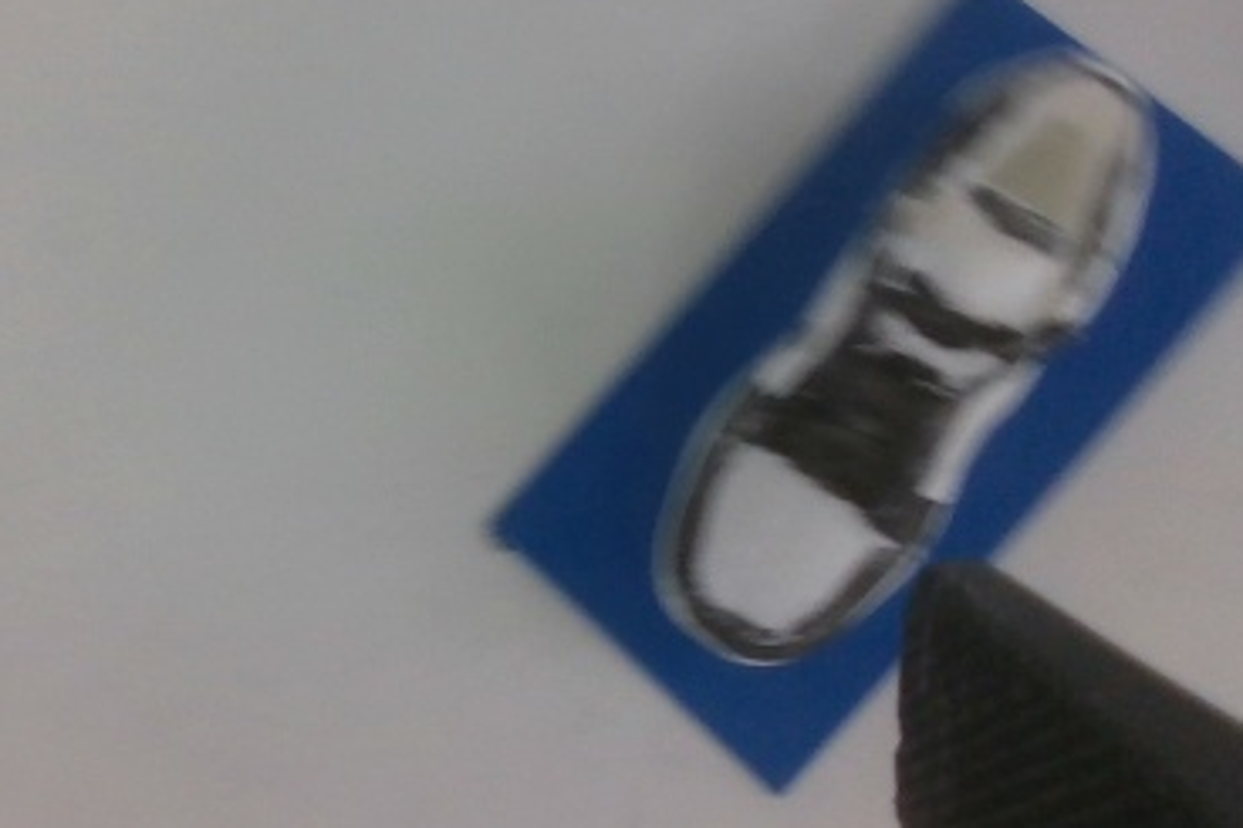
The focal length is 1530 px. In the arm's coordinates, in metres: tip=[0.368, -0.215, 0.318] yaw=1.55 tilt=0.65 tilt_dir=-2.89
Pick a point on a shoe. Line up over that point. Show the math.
Shoe: at (890, 359)
Going straight down, the gripper lands at: (663, 676)
Gap right in the image: about 0.058 m
Gap up in the image: about 0.065 m
Image right, in the arm's axes = (cos(yaw), sin(yaw)) = (cos(1.55), sin(1.55)) = (0.021, 1.000)
Image up, in the arm's axes = (-sin(yaw), cos(yaw)) = (-1.000, 0.021)
Move = gap right * image right + gap up * image up = 0.058 * (0.021, 1.000) + 0.065 * (-1.000, 0.021) = (-0.064, 0.059) m
Target = tip + move = (0.368, -0.215) + (-0.064, 0.059) = (0.304, -0.156) m
Distance to move = sqrt((-0.064)^2 + 0.059^2) = 0.087 m
Lined up before moving (within 0.02 m)? 0.087 >= 0.02, so no
